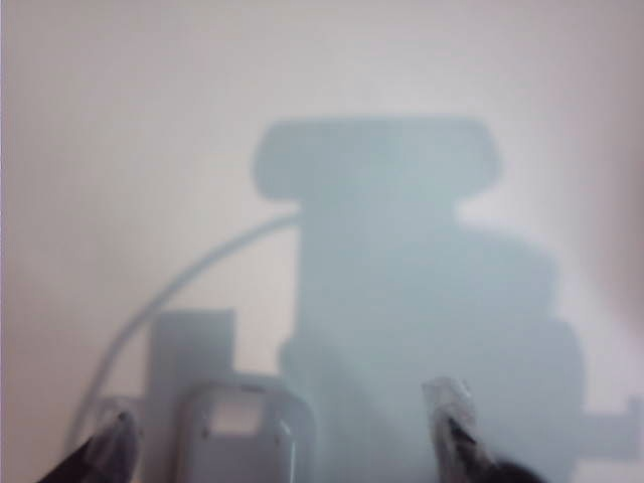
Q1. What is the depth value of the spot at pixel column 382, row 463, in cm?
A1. It's about 15.2 cm away.

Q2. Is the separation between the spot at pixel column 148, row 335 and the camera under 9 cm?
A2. No

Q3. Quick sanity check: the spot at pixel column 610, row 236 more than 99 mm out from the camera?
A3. Yes

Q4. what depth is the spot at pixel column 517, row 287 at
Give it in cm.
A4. Estimated at 15.1 cm.

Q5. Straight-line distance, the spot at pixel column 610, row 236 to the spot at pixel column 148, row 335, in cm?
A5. roughly 15.9 cm

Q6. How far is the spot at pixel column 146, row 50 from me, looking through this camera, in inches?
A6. Approximately 6.5 in.

